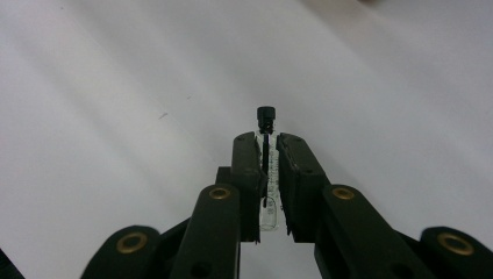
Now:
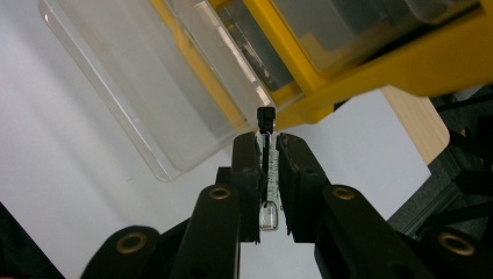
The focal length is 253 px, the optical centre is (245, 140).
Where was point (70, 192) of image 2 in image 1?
[59, 141]
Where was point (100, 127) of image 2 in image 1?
[101, 21]
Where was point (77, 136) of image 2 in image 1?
[63, 42]
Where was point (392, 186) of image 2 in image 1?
out of view
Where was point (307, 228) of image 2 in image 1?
on the gripper
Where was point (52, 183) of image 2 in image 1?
[29, 128]
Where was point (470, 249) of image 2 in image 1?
on the gripper
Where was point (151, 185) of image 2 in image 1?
[204, 113]
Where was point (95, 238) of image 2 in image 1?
[112, 227]
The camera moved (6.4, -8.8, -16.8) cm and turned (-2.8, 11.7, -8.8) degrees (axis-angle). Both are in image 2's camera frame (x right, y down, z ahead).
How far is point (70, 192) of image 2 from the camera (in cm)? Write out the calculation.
Same point in image 1: (59, 141)
Lens distortion: small
With the camera's turn undone = (59, 141) rotated by (2.8, -11.7, 8.8) degrees = (-33, 89)
Parallax in x = -33 - 70 = -103 px
Pixels from centre = -33 - 245 = -278 px
Depth = (focal length · move right - pixels from centre · move ahead) / parallax = (253 · 6.4 - (-278) · (-16.8)) / (-103) = (1619.2 - 4670.4) / (-103) = -3051.2 / (-103) = 29.6 cm
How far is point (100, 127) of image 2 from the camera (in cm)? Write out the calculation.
Same point in image 1: (101, 21)
Lens distortion: small
With the camera's turn undone = (101, 21) rotated by (2.8, -11.7, 8.8) degrees = (43, -43)
Parallax in y = -43 - 127 = -170 px
Pixels from centre = -43 - 140 = -183 px
Depth = (focal length · move down - pixels from centre · move ahead) / parallax = (253 · (-8.8) - (-183) · (-16.8)) / (-170) = (-2226.4 - 3074.4) / (-170) = -5300.8 / (-170) = 31.2 cm
